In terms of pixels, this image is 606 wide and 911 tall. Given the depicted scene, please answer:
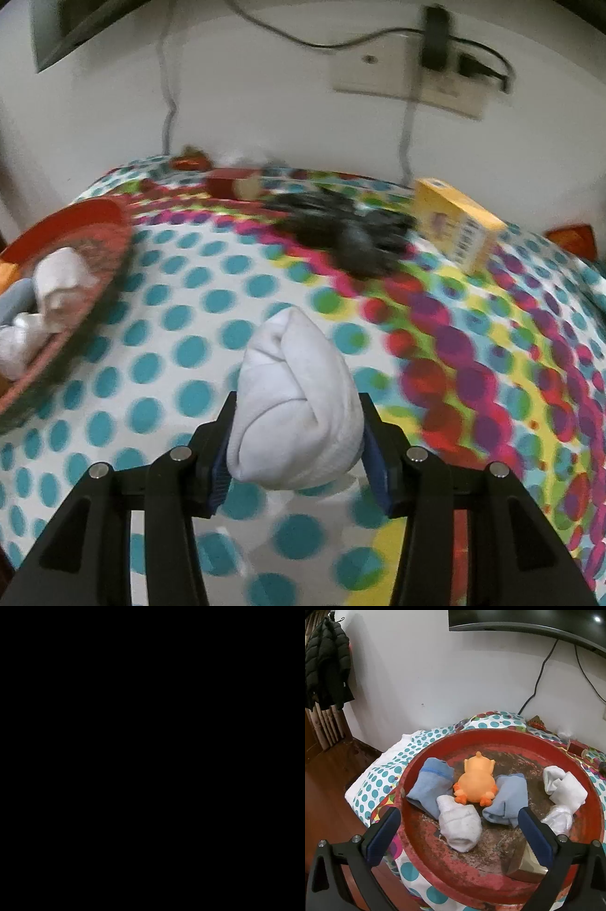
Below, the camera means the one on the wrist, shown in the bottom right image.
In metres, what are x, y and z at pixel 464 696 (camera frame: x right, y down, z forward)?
(0.033, -0.249, 0.512)

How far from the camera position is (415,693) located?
63.5 centimetres

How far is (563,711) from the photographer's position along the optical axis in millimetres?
337

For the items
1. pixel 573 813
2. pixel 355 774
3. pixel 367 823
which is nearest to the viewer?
pixel 573 813

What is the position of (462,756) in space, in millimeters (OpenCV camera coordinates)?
(14, -7, 289)

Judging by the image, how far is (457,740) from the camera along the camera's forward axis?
295 millimetres

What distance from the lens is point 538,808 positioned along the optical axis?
184 millimetres

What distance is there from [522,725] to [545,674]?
18.8cm

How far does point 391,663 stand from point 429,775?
2.482 feet

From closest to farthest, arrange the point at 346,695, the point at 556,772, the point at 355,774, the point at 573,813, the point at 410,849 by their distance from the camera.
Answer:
the point at 410,849
the point at 573,813
the point at 556,772
the point at 346,695
the point at 355,774

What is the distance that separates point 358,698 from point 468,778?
135.9cm

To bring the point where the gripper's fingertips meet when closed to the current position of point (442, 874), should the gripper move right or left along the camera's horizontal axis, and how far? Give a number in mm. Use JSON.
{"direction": "left", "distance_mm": 18}

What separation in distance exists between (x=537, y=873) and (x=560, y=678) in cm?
46.9

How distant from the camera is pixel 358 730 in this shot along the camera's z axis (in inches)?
53.88

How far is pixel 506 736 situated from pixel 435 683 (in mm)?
416

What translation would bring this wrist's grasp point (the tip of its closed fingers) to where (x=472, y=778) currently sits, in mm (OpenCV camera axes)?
(19, -17, 52)

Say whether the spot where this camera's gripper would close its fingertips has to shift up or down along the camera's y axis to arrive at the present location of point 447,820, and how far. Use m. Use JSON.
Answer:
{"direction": "down", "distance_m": 0.024}

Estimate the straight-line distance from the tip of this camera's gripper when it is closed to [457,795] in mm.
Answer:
49

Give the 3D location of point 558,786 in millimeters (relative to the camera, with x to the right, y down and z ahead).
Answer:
(151, 37, 167)

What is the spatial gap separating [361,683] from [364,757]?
0.867 metres

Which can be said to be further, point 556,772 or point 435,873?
point 556,772

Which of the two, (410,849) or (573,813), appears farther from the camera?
(573,813)

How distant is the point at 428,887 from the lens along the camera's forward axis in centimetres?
10.8

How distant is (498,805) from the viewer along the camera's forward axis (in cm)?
15.0

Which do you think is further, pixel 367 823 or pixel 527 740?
pixel 367 823

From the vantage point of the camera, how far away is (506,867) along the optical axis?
12.3 centimetres

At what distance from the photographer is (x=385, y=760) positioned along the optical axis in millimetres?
535
